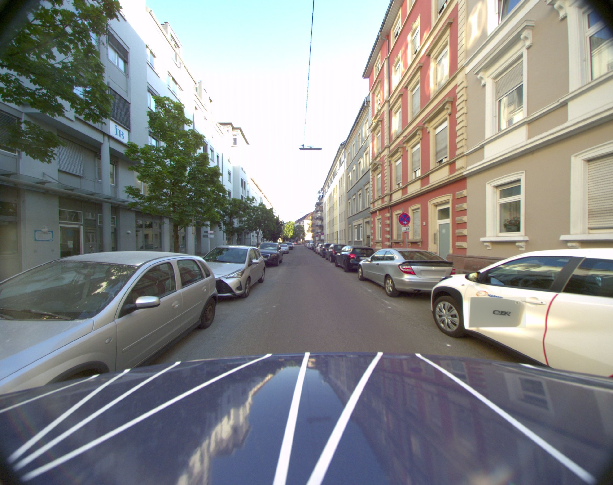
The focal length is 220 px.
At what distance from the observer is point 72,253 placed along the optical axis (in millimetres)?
9949

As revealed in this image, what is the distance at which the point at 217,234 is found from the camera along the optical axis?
28198 millimetres

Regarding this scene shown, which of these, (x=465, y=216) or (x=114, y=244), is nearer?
(x=465, y=216)

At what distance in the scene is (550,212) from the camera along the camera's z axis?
5.85 m

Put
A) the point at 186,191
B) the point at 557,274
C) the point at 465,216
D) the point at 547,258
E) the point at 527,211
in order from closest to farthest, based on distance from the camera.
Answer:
the point at 557,274
the point at 547,258
the point at 527,211
the point at 465,216
the point at 186,191

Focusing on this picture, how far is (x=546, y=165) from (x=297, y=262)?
1447 cm

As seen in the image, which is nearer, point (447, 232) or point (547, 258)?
point (547, 258)

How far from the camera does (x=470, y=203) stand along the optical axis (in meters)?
8.60

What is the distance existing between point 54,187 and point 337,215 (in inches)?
1316

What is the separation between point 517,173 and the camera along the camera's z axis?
22.0ft

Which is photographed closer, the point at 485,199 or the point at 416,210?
the point at 485,199

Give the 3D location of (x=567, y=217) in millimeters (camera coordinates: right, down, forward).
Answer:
(6627, -704, 5487)

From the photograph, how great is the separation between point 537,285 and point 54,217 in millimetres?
14276

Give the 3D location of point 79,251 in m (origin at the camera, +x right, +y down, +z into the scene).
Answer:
(-12.62, 0.35, 11.88)

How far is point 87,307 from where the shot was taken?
2170 millimetres

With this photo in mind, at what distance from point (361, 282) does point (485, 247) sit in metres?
4.62

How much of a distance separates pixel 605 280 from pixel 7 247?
14.1m

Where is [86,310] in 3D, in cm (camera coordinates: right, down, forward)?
(-220, 66, 215)

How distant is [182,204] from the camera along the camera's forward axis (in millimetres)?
8508

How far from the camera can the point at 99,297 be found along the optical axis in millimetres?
2283

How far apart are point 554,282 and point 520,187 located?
22.1ft

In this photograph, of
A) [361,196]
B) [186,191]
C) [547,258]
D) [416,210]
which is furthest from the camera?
[361,196]

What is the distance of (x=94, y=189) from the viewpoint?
10557 mm
